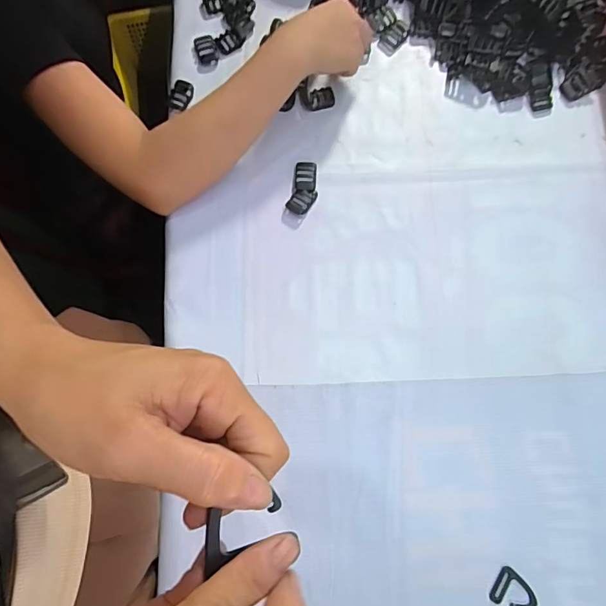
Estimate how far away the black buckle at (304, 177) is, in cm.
51.6
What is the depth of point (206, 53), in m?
0.542
